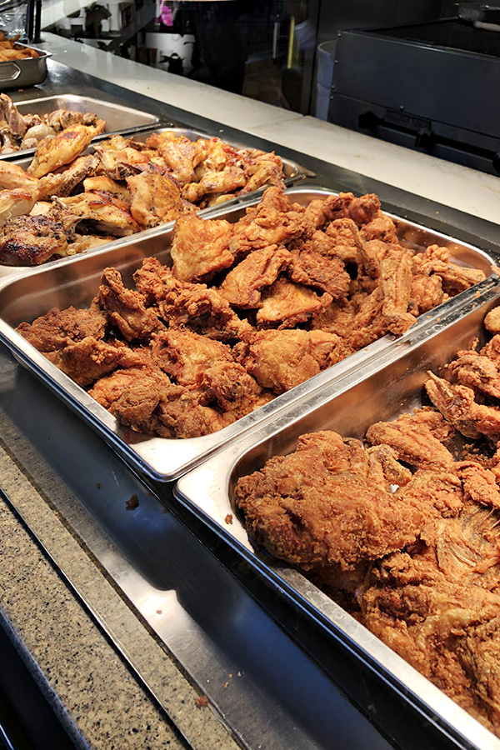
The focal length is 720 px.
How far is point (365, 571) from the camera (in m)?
0.53
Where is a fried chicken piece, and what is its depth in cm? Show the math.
Pixel: (323, 507)
Endpoints: (237, 487), (418, 528)
Apparent span = √((418 − 237)² + (528 − 487)²) = 186 px
True span ≈ 13.6 cm
Depth = focal length × true span ÷ apparent span = 720 × 13.6 ÷ 186 = 52.6 cm
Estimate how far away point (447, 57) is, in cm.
120.1
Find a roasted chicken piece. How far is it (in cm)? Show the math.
Pixel: (98, 212)
Endpoints: (53, 199), (140, 227)
Apparent span = √((140 − 53)² + (227 − 199)²) = 91 px
True span ≈ 11.2 cm
Depth = focal length × true span ÷ apparent span = 720 × 11.2 ÷ 91 = 88.6 cm
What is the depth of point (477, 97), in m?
1.19
